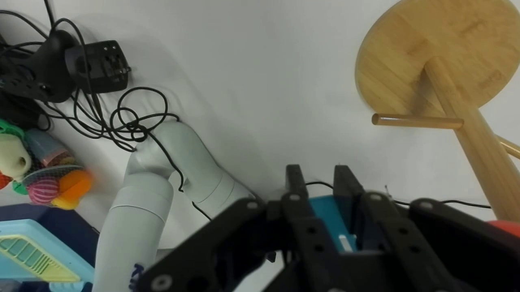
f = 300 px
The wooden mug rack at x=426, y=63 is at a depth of 34 cm.
